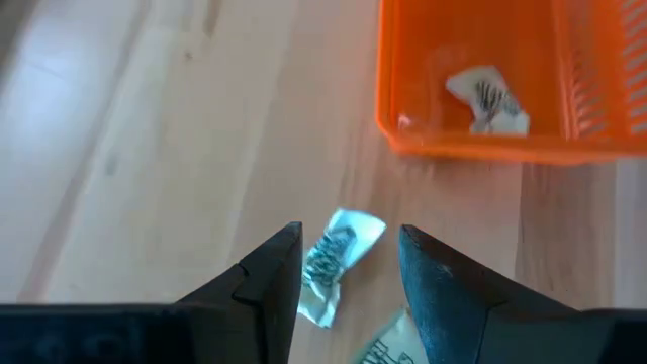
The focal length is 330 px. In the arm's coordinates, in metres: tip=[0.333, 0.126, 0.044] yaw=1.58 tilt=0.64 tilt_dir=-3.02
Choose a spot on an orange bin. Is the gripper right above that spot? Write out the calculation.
Orange bin: pixel (506, 143)
Going straight down, the gripper lands at: (355, 252)
Offset right in the image ≈ 0.057 m
Offset up in the image ≈ 0.037 m
Image right, in the arm's axes = (cos(yaw), sin(yaw)) = (cos(1.58), sin(1.58)) = (-0.009, 1.000)
Image up, in the arm's axes = (-sin(yaw), cos(yaw)) = (-1.000, -0.009)
Move = offset right * image right + offset up * image up = 0.057 * (-0.009, 1.000) + 0.037 * (-1.000, -0.009) = (-0.038, 0.057) m
Target = tip + move = (0.333, 0.126) + (-0.038, 0.057) = (0.295, 0.183) m
Length of the move = sqrt((-0.038)^2 + 0.057^2) = 0.069 m
Lined up (within 0.02 m)? 0.069 >= 0.02, so no
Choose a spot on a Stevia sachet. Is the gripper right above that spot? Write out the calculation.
Stevia sachet: pixel (334, 262)
Going straight down, the gripper lands at: (355, 252)
Offset right in the image ≈ -0.010 m
Offset up in the image ≈ -0.004 m
Image right, in the arm's axes = (cos(yaw), sin(yaw)) = (cos(1.58), sin(1.58)) = (-0.009, 1.000)
Image up, in the arm's axes = (-sin(yaw), cos(yaw)) = (-1.000, -0.009)
Move = offset right * image right + offset up * image up = -0.010 * (-0.009, 1.000) + (-0.004) * (-1.000, -0.009) = (0.004, -0.010) m
Target = tip + move = (0.333, 0.126) + (0.004, -0.010) = (0.337, 0.116) m
Length of the move = sqrt(0.004^2 + (-0.010)^2) = 0.011 m
Lined up (within 0.02 m)? 0.011 < 0.02, so yes
